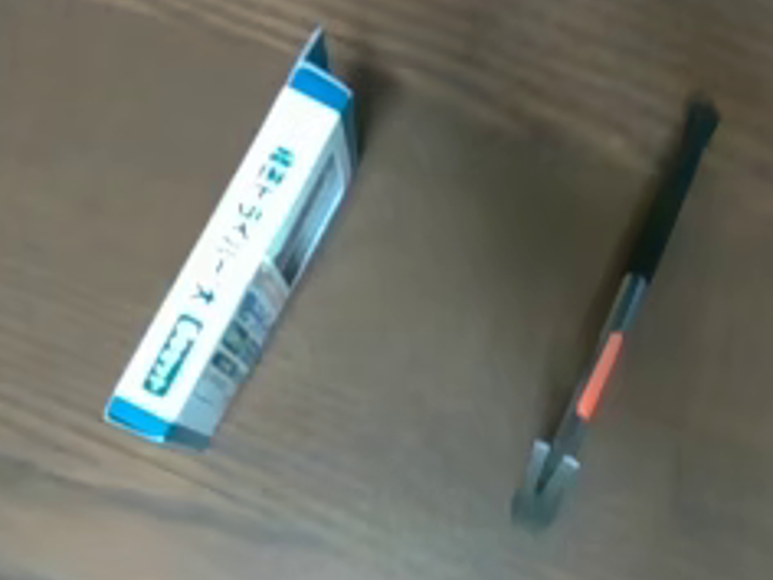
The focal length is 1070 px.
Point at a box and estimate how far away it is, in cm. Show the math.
Pixel: (214, 326)
Edge pixels: (150, 438), (346, 89)
Size in the image = sqrt((346 - 150)**2 + (438 - 89)**2) = 400 px
Real size ~ 13.2 cm
Distance from the camera = focal length * real size / size in the image = 1070 * 13.2 / 400 = 35.3 cm
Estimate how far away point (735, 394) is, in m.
0.418
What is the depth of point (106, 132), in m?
0.437
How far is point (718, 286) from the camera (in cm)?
42.6
